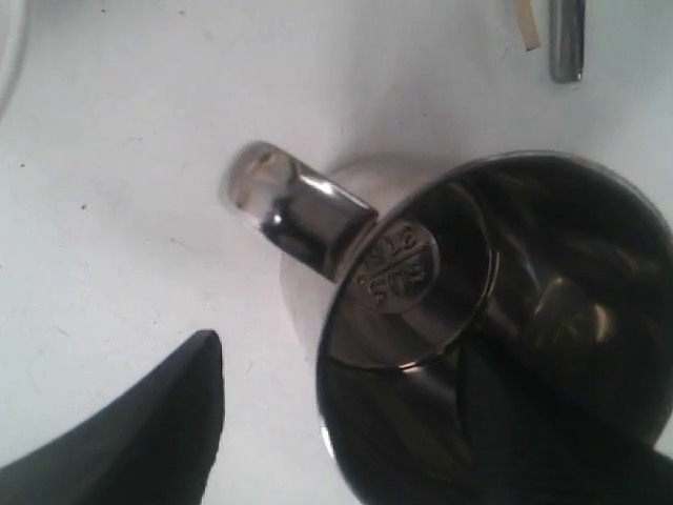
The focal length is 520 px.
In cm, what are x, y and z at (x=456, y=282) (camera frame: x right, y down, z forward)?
(4.3, 1.9, 18.1)

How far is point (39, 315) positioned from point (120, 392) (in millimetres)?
34

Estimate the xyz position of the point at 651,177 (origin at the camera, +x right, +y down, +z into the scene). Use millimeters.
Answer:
(118, -19, 195)

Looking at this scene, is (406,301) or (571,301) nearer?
(571,301)

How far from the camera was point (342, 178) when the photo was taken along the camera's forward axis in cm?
16.9

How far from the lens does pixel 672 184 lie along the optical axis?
7.75 inches

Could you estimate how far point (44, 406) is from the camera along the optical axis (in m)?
0.161

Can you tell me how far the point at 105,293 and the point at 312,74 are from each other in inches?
3.70

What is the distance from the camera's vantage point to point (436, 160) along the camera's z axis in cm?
17.7

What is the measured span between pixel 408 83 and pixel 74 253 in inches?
4.63

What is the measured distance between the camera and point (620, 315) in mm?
134

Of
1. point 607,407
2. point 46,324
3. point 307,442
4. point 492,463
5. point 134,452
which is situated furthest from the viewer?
point 307,442

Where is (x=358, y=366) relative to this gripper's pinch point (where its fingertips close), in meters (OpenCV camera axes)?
(0.006, 0.015, 0.057)

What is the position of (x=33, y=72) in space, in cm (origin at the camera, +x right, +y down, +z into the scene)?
(-8.5, -4.4, 14.8)

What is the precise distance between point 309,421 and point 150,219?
8.7 centimetres

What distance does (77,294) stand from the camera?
0.159 metres

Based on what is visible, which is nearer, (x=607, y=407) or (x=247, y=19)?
(x=607, y=407)

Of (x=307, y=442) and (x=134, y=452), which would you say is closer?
(x=134, y=452)

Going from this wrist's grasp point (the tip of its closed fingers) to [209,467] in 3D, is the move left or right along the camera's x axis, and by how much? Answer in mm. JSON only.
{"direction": "left", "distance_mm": 28}

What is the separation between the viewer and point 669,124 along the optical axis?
0.193 meters

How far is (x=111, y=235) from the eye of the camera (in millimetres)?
159

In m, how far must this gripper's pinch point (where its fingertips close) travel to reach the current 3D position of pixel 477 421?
0.031

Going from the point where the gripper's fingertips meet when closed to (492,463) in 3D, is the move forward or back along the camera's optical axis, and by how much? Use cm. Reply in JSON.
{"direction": "back", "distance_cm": 2.2}

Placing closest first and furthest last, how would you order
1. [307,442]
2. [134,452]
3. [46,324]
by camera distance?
[134,452] < [46,324] < [307,442]

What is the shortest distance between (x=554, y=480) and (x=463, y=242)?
0.112 m

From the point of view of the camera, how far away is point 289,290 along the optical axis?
0.172 meters

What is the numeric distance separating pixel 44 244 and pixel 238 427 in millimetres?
85
